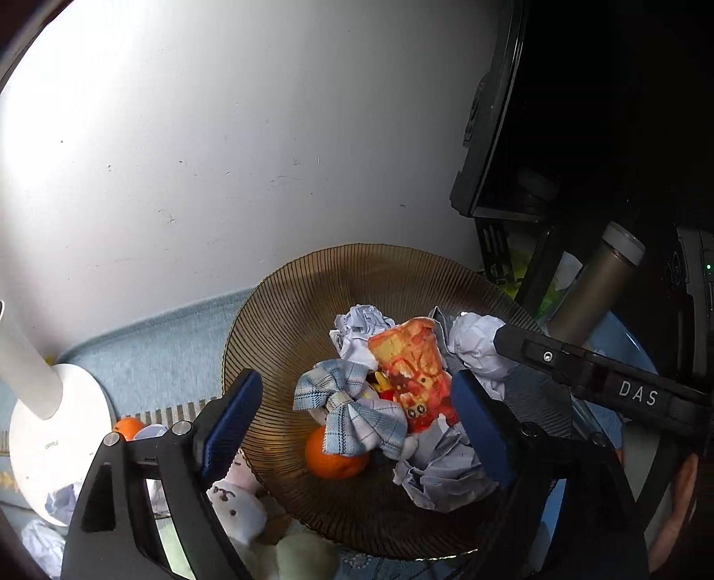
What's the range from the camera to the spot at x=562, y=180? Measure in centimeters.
17.4 centimeters.
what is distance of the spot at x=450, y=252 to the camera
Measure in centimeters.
36.1 centimeters.
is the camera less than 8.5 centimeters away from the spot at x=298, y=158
No.
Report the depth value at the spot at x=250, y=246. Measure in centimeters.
21.8 centimeters.
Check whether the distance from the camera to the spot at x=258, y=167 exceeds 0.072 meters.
Yes.
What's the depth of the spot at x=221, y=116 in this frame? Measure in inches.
5.5 inches.
